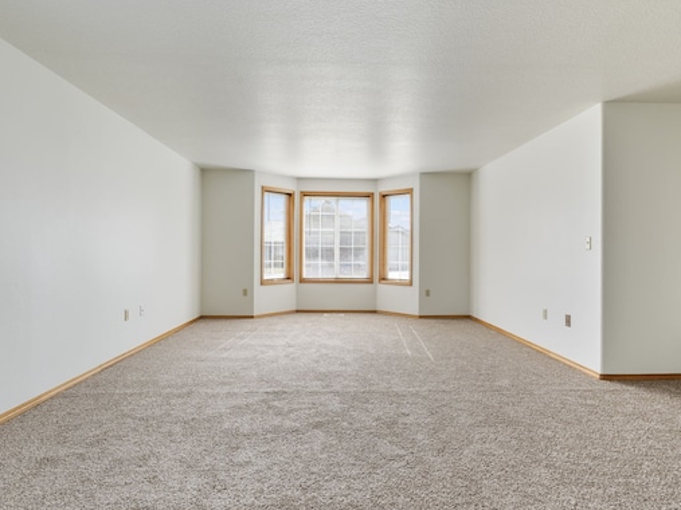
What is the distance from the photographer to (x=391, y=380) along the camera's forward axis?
3.58 metres

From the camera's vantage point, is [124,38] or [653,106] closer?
[124,38]

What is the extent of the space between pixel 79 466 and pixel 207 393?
114cm

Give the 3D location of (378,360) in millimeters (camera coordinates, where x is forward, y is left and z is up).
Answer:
(4276, -373, -1043)

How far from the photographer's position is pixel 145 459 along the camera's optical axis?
2.19 metres

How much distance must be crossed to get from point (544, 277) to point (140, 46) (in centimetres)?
431

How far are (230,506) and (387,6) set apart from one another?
2.47 meters

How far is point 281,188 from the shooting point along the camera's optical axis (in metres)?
7.31

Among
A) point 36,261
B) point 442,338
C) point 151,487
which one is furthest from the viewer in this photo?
point 442,338

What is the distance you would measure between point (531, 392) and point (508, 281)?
2.60m

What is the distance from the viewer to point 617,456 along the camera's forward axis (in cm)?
223

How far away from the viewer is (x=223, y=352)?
15.0 ft

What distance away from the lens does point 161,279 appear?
208 inches

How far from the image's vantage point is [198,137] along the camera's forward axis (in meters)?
4.91

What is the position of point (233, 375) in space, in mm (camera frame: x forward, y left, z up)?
(3733, 926, -1036)

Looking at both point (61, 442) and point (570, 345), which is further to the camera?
point (570, 345)

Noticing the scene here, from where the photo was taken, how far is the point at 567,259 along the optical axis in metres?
4.23

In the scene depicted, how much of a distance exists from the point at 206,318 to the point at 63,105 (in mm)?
4094

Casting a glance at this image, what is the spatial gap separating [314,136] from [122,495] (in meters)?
3.80

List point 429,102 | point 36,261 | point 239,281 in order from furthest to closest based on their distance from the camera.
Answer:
point 239,281, point 429,102, point 36,261

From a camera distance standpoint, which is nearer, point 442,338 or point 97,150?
point 97,150

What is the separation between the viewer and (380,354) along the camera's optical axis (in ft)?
14.8

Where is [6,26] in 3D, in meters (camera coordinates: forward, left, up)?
(2.48, 1.93, 1.32)
